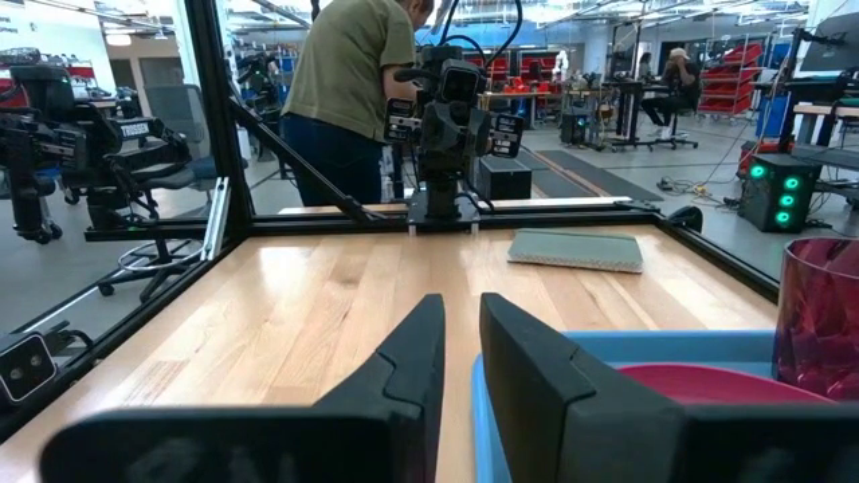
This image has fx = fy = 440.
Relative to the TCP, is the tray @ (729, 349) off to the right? yes
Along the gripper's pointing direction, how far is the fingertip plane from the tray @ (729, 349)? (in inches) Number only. 8.8
